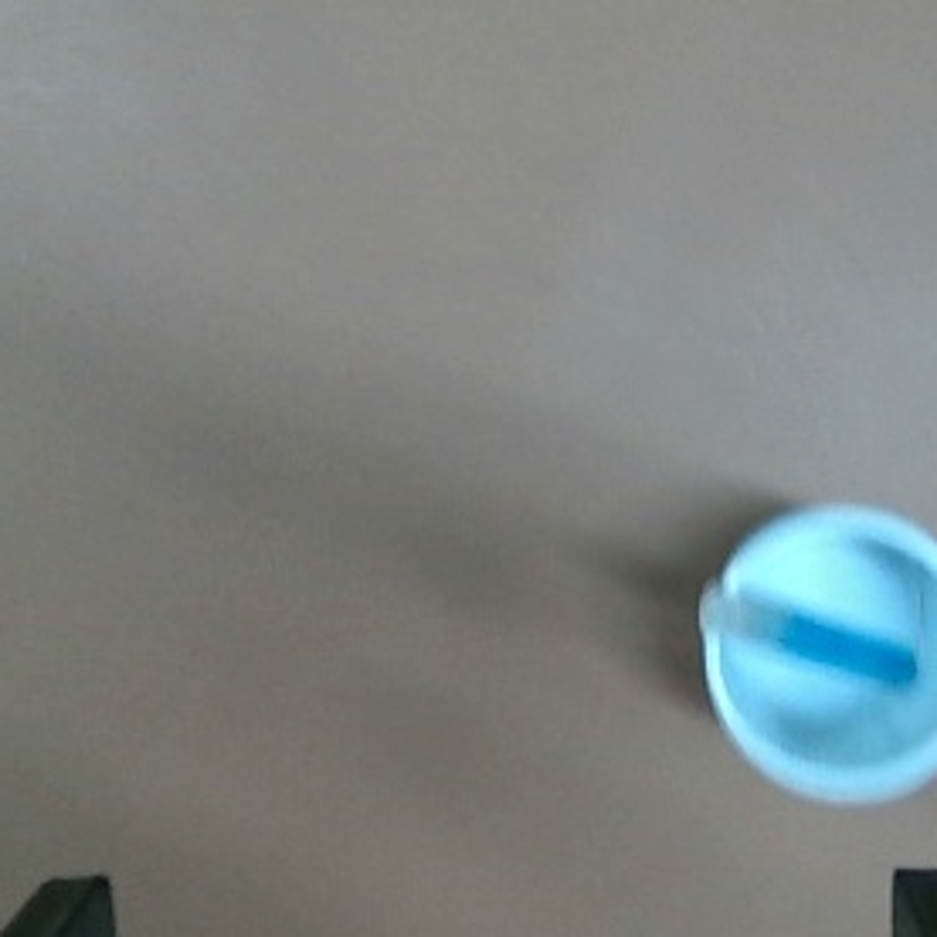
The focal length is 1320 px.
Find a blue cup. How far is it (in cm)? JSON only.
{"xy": [935, 721], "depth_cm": 42.6}
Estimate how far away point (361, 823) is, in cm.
53.6
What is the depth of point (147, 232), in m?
0.547
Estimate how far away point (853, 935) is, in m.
0.514
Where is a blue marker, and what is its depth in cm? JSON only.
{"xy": [826, 643], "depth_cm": 49.6}
